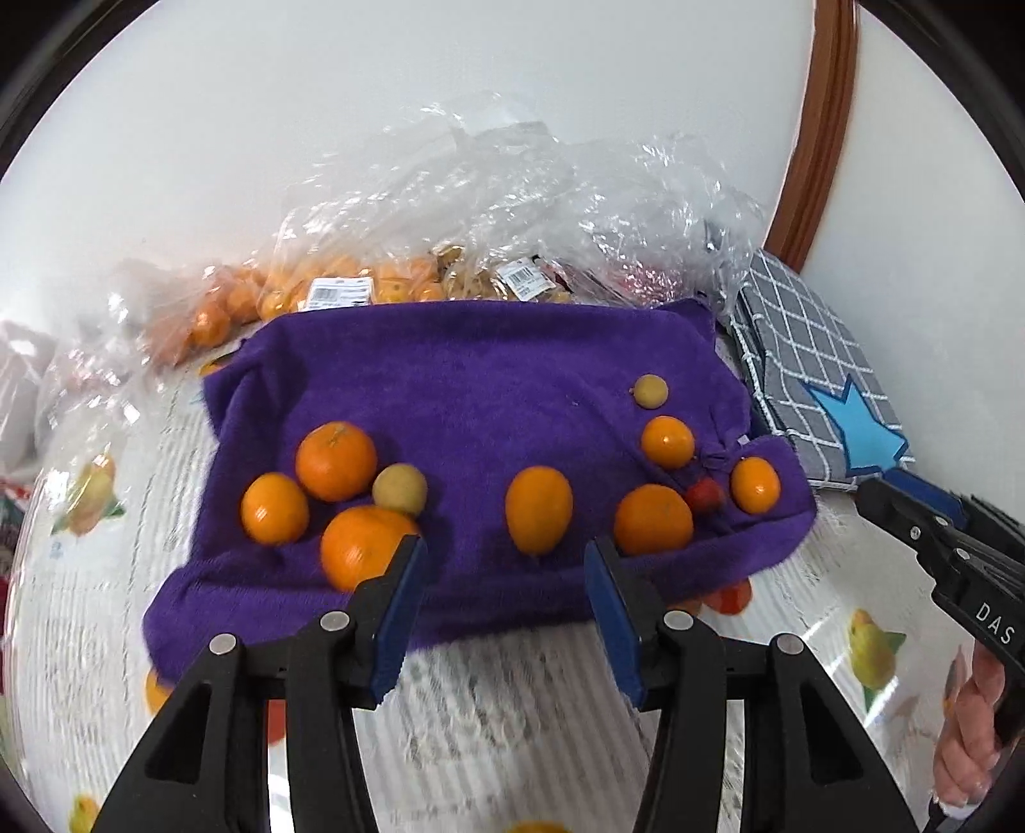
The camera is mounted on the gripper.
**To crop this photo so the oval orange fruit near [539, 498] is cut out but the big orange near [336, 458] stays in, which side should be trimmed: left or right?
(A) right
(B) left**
(A)

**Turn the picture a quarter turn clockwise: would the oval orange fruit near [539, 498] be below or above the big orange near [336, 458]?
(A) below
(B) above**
(A)

